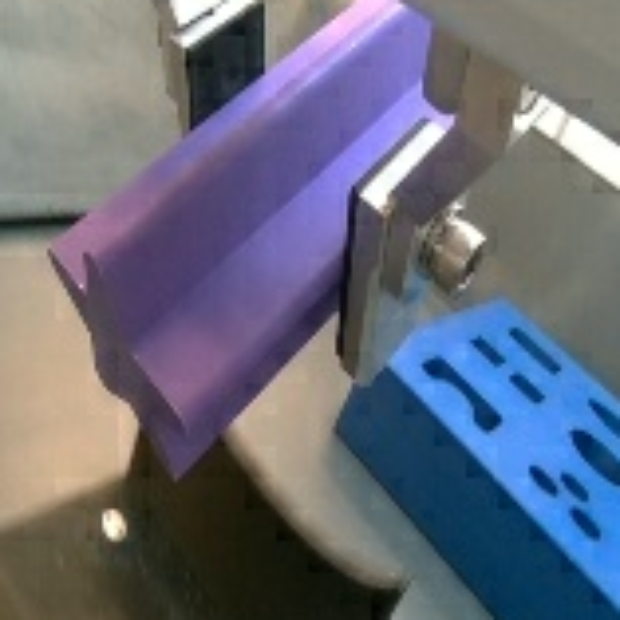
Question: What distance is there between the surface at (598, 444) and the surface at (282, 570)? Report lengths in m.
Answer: roughly 0.293 metres

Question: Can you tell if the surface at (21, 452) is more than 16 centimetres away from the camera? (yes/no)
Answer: yes

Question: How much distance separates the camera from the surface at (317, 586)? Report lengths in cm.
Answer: roughly 21.5 centimetres

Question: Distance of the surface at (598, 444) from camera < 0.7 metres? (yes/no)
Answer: yes

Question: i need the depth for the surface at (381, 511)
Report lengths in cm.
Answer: roughly 35.2 centimetres

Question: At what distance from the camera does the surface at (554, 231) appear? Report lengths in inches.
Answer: roughly 23.0 inches

